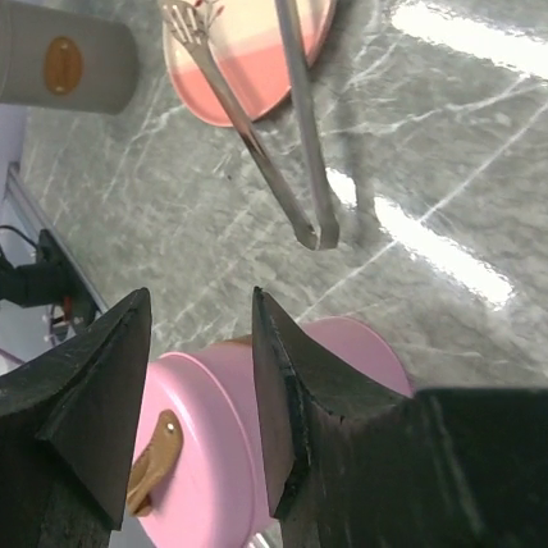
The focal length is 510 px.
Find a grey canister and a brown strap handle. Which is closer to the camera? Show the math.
Grey canister: at (21, 54), depth ≈ 47.9 cm
Brown strap handle: at (158, 459), depth ≈ 25.4 cm
Compare the depths: 25.4 < 47.9
Closer: brown strap handle
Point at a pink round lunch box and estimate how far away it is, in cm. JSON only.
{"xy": [209, 502], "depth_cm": 22.9}
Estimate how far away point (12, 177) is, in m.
0.906
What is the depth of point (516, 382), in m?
0.278
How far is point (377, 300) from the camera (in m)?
0.343
